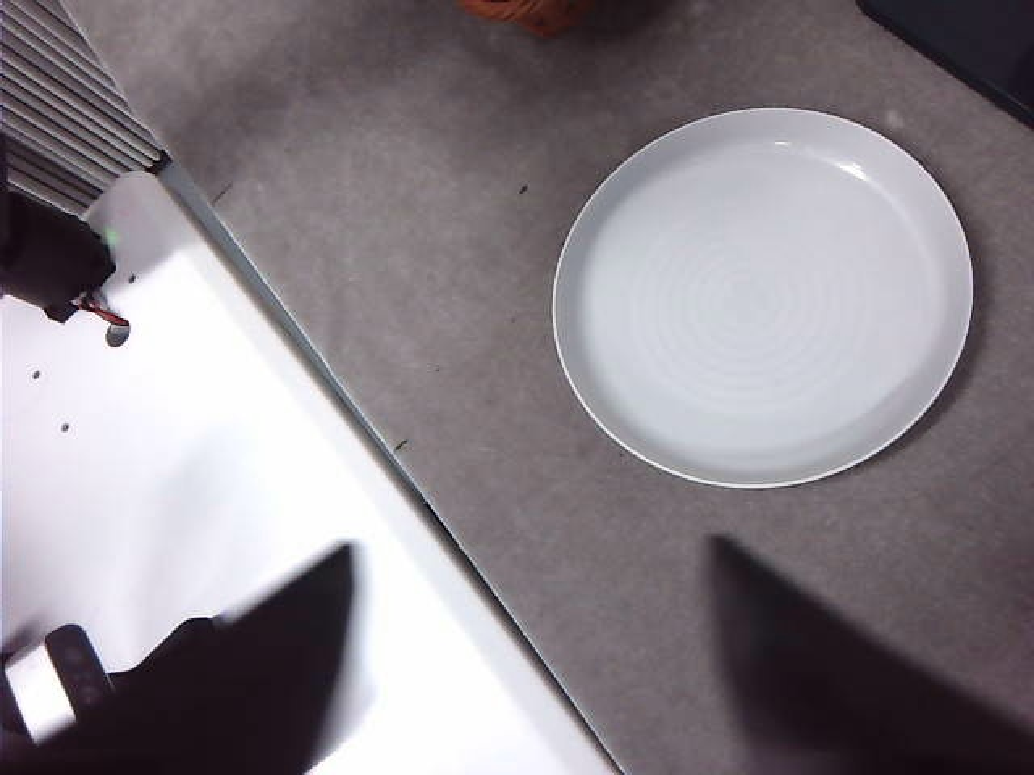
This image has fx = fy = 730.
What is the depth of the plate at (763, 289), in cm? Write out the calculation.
Actual span ≈ 18.6 cm
Edges: (553, 297), (971, 297)
Apparent span = 971 − 553 = 418 px
Distance = focal length × actual span ÷ apparent span = 730 × 18.6 ÷ 418 = 32.5 cm
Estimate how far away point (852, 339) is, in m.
0.332
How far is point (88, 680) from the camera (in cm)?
30.1
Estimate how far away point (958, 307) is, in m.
0.313
